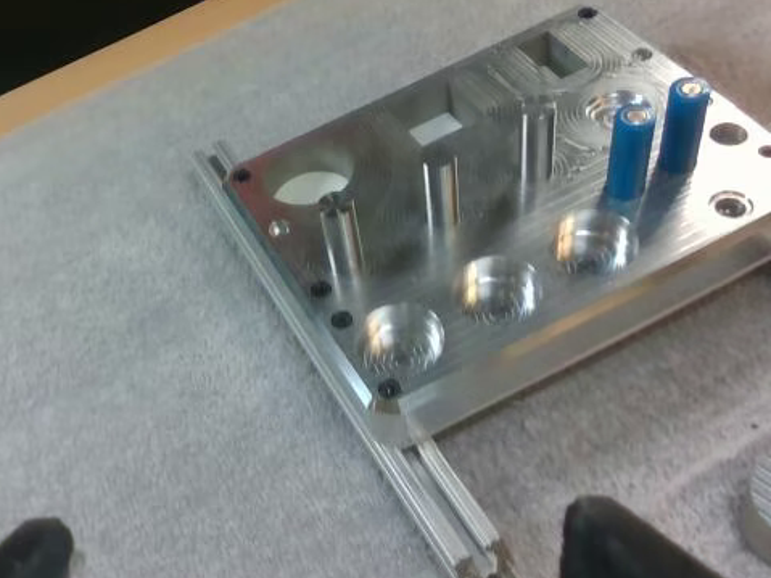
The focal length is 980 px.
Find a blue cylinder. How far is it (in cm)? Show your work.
Pixel: (691, 92)
Edges: (676, 174), (692, 77)
Size in pixels = sqrt((692 - 676)**2 + (174 - 77)**2) = 98 px
Actual size ~ 4.9 cm
Distance from the camera = focal length * actual size / size in pixels = 980 * 4.9 / 98 = 49.0 cm
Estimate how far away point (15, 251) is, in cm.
61.4
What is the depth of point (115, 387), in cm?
53.3
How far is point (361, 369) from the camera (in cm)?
44.3
